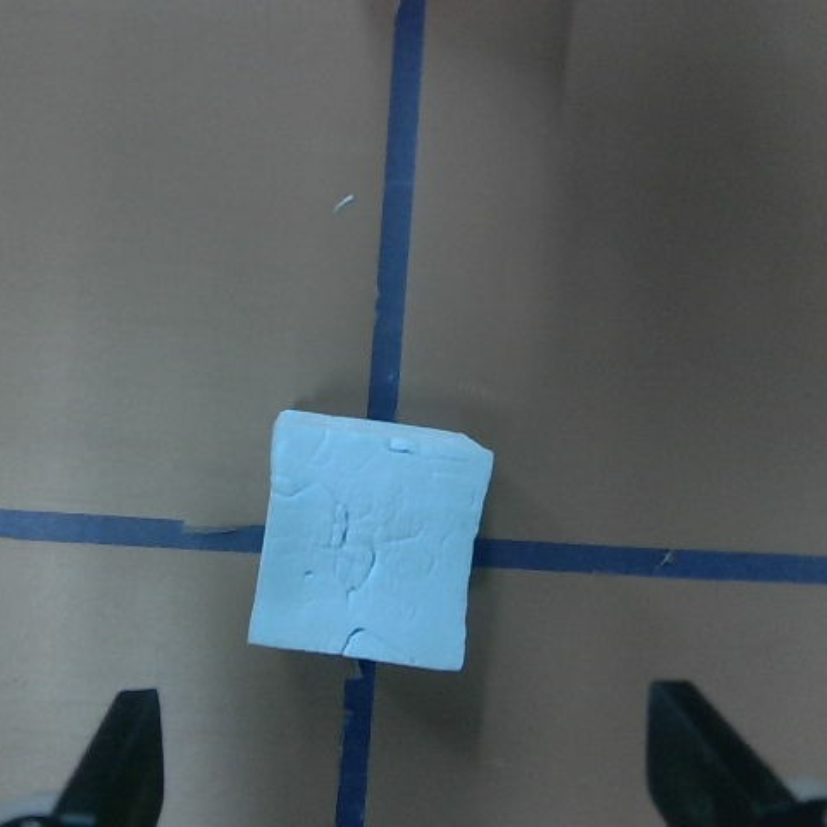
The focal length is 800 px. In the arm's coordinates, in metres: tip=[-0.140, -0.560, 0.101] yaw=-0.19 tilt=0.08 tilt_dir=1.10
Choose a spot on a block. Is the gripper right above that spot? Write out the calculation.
Block: pixel (376, 500)
Where the gripper would land: (381, 627)
Gap right in the picture ≈ -0.001 m
Gap up in the picture ≈ 0.033 m
Picture right, in the arm's axes = (cos(yaw), sin(yaw)) = (cos(-0.19), sin(-0.19)) = (0.982, -0.189)
Picture up, in the arm's axes = (-sin(yaw), cos(yaw)) = (0.189, 0.982)
Move = gap right × picture right + gap up × picture up = -0.001 × (0.982, -0.189) + 0.033 × (0.189, 0.982) = (0.005, 0.033) m
Target = tip + move = (-0.140, -0.560) + (0.005, 0.033) = (-0.135, -0.527) m
Distance to move = √(0.005² + 0.033²) = 0.033 m
Lined up (within 0.02 m)? 0.033 ≥ 0.02, so no
